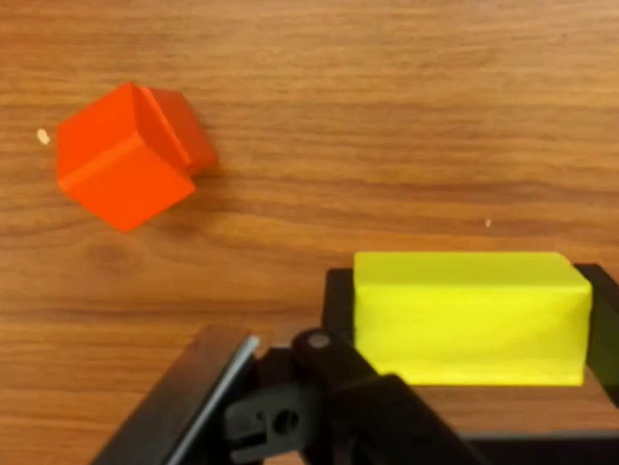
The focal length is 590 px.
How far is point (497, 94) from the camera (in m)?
0.21
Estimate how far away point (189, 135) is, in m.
0.20
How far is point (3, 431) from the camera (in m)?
0.25
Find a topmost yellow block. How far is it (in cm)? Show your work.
Location: (473, 337)
Opposite edges: (472, 386), (473, 253)
Apparent size = √((473 - 472)² + (386 - 253)²) = 133 px
Actual size ≈ 3.8 cm
Distance from the camera = focal length · actual size / apparent size = 590 · 3.8 / 133 = 16.9 cm
